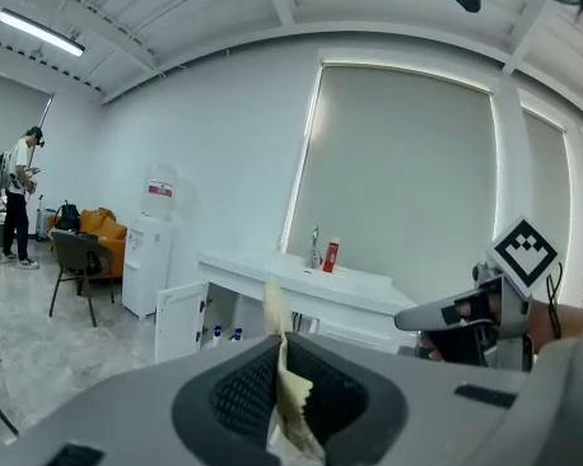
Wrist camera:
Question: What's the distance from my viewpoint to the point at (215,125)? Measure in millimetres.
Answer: 1589 millimetres

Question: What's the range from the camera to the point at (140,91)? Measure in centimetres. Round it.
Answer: 204 centimetres

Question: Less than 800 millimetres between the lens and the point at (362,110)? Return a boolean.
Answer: false

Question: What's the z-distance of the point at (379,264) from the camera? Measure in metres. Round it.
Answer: 1.33 metres

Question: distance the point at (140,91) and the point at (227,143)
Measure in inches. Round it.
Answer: 88 inches

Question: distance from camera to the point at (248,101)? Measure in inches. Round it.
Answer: 60 inches

